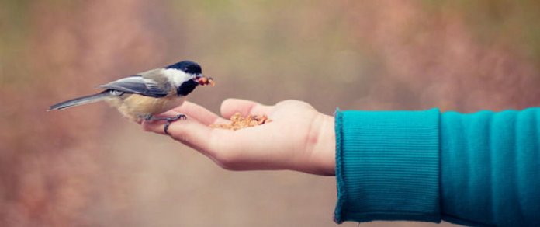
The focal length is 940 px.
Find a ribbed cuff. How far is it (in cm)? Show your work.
Position in the image: (387, 165)
Endpoints: (387, 111), (388, 219)
Size in pixels = √((388 − 387)² + (219 − 111)²) = 108 px
Actual size ≈ 8.7 cm
Distance = focal length × actual size / size in pixels = 940 × 8.7 / 108 = 75.7 cm
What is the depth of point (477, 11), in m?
1.04
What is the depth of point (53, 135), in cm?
102.4
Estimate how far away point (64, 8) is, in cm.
100.9
